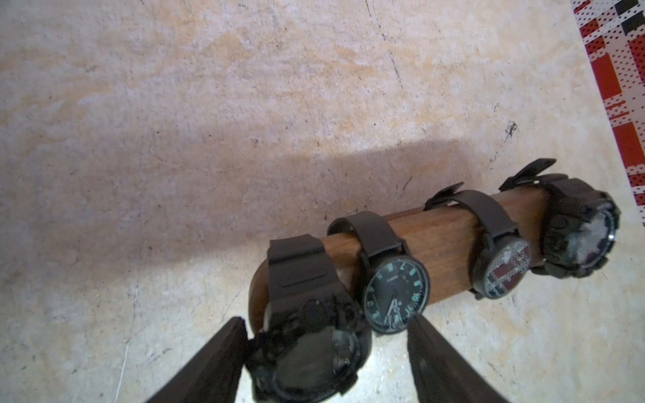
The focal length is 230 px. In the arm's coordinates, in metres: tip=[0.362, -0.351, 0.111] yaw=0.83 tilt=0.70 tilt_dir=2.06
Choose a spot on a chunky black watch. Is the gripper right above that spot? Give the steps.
Chunky black watch: at (581, 219)
Going straight down, the gripper lands at: (326, 327)
Error right in the picture ≈ 0.166 m
Error up in the picture ≈ 0.046 m
Picture right, in the arm's axes = (cos(yaw), sin(yaw)) = (cos(0.83), sin(0.83)) = (0.675, 0.738)
Picture up, in the arm's axes = (-sin(yaw), cos(yaw)) = (-0.738, 0.675)
Move = error right × picture right + error up × picture up = 0.166 × (0.675, 0.738) + 0.046 × (-0.738, 0.675) = (0.078, 0.154) m
Target = tip + move = (0.362, -0.351) + (0.078, 0.154) = (0.440, -0.197) m
Distance to move = √(0.078² + 0.154²) = 0.173 m
Lined up (within 0.02 m)? 0.173 ≥ 0.02, so no
